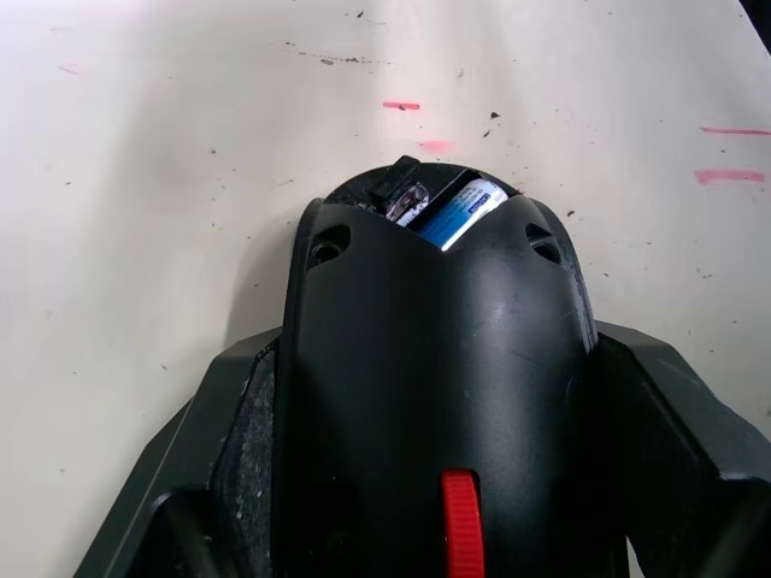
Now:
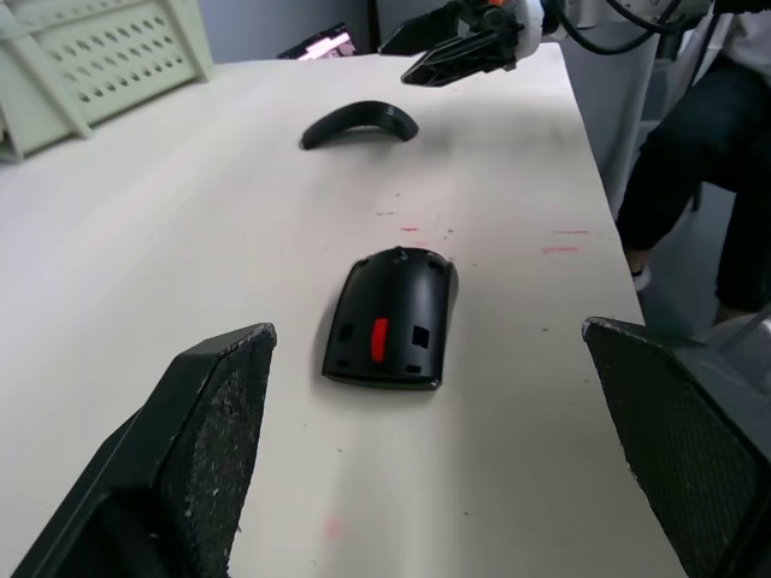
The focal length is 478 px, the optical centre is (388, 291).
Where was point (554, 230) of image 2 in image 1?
[699, 126]
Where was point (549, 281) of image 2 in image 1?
[731, 259]
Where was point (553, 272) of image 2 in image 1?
[730, 235]
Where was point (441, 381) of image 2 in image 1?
out of view
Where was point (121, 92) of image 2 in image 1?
out of view
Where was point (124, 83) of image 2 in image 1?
out of view
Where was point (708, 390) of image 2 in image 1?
on the gripper
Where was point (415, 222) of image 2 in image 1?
[412, 87]
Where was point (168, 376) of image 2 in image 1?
on the gripper
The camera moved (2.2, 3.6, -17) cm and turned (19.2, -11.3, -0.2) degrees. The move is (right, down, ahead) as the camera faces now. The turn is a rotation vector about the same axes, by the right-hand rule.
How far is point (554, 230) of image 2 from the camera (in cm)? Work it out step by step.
In image 1: (699, 126)
Lens distortion: small
Without the rotation = (699, 126) rotated by (-19.2, 11.3, 0.2) degrees = (829, 282)
Shift in x = 829 − 554 = 275 px
Pixels from centre = 829 − 388 = 441 px
Depth = (focal length × move right − pixels from centre × move ahead) / shift = (478 × 2.2 − 441 × (-17)) / 275 = (1051.6 − (-7497)) / 275 = 8548.6 / 275 = 31.1 cm
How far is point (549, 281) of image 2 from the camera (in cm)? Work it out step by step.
In image 1: (731, 259)
Lens distortion: small
Without the rotation = (731, 259) rotated by (-19.2, 11.3, 0.2) degrees = (919, 435)
Shift in x = 919 − 549 = 370 px
Pixels from centre = 919 − 388 = 531 px
Depth = (focal length × move right − pixels from centre × move ahead) / shift = (478 × 2.2 − 531 × (-17)) / 370 = (1051.6 − (-9027)) / 370 = 10078.6 / 370 = 27.2 cm
